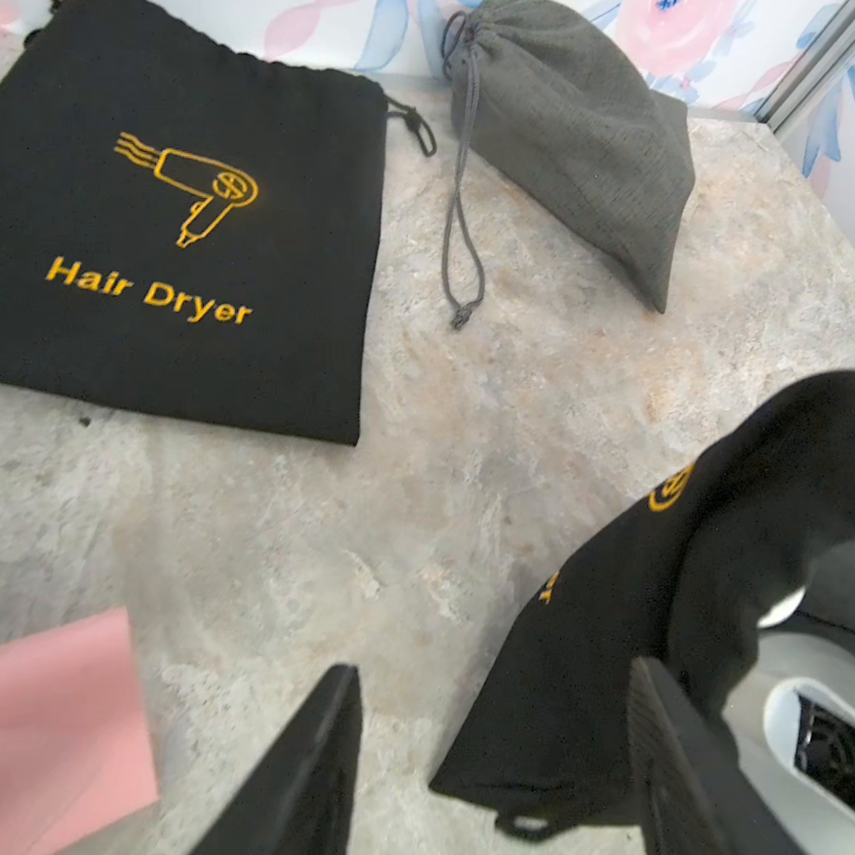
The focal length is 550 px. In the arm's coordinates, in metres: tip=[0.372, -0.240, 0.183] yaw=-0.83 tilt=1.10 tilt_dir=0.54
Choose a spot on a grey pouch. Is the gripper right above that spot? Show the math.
Grey pouch: pixel (561, 114)
Going straight down, the gripper lands at: (347, 730)
Offset right in the picture ≈ 0.075 m
Offset up in the picture ≈ 0.313 m
Picture right, in the arm's axes = (cos(yaw), sin(yaw)) = (cos(-0.83), sin(-0.83)) = (0.675, -0.738)
Picture up, in the arm's axes = (-sin(yaw), cos(yaw)) = (0.738, 0.675)
Move = offset right · picture right + offset up · picture up = 0.075 · (0.675, -0.738) + 0.313 · (0.738, 0.675) = (0.282, 0.156) m
New position = tip + move = (0.372, -0.240) + (0.282, 0.156) = (0.654, -0.084) m
Distance to move = √(0.282² + 0.156²) = 0.322 m
Lined up (within 0.02 m)? 0.322 ≥ 0.02, so no
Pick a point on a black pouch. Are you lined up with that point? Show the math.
Black pouch: pixel (126, 251)
Going straight down, the gripper lands at: (347, 730)
Offset right in the picture ≈ -0.140 m
Offset up in the picture ≈ 0.191 m
Picture right, in the arm's axes = (cos(yaw), sin(yaw)) = (cos(-0.83), sin(-0.83)) = (0.675, -0.738)
Picture up, in the arm's axes = (-sin(yaw), cos(yaw)) = (0.738, 0.675)
Move = offset right · picture right + offset up · picture up = -0.140 · (0.675, -0.738) + 0.191 · (0.738, 0.675) = (0.046, 0.232) m
New position = tip + move = (0.372, -0.240) + (0.046, 0.232) = (0.418, -0.008) m
Distance to move = √(0.046² + 0.232²) = 0.237 m
Lined up (within 0.02 m)? 0.237 ≥ 0.02, so no
